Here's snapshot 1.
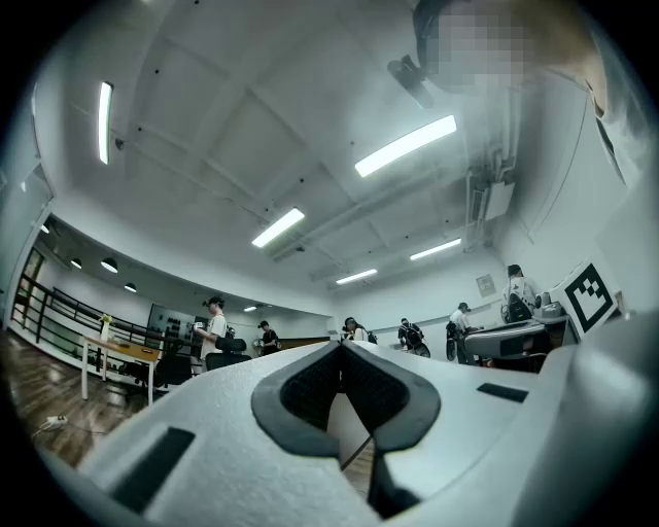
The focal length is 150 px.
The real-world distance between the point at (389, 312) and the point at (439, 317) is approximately 1.45 meters.
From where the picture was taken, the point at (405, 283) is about 4.54 meters away.
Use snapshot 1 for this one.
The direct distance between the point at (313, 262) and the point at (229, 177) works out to 3.14 meters.
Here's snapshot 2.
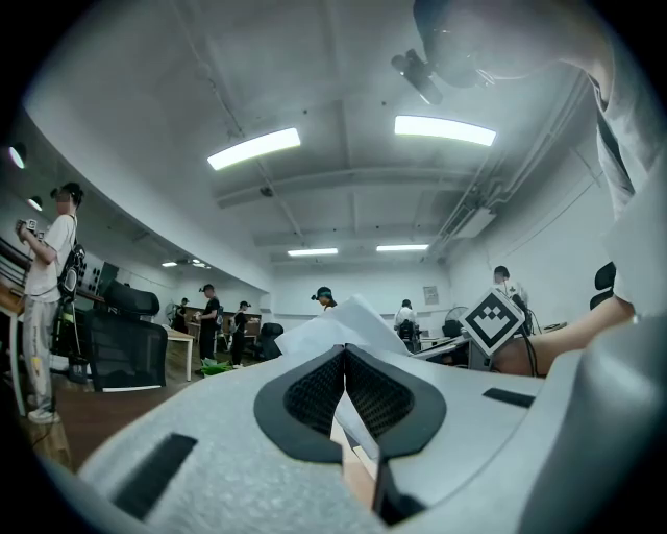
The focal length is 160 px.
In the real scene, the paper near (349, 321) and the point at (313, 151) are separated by 2.73 meters, point to point.
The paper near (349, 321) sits 0.27 meters from the camera.
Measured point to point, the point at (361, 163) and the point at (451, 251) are 3.72 meters apart.
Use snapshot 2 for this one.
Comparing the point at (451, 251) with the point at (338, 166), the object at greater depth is the point at (451, 251).
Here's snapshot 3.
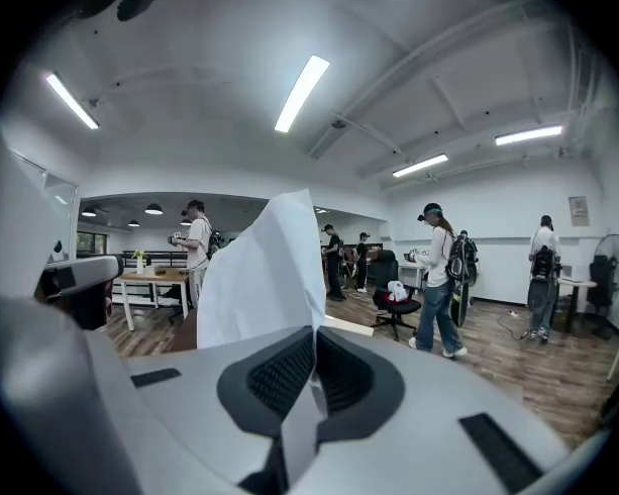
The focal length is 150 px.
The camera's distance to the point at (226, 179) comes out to 2.60 meters.
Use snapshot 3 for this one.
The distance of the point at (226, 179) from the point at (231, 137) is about 0.96 meters.
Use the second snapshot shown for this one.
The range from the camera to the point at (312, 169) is 2.46 meters.
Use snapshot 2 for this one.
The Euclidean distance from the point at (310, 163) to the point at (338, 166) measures 0.48 meters.
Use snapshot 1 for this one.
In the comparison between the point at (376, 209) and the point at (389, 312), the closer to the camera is the point at (376, 209).
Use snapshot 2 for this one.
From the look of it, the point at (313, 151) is 2.16 meters from the camera.
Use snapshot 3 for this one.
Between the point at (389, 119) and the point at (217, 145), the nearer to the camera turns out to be the point at (389, 119).
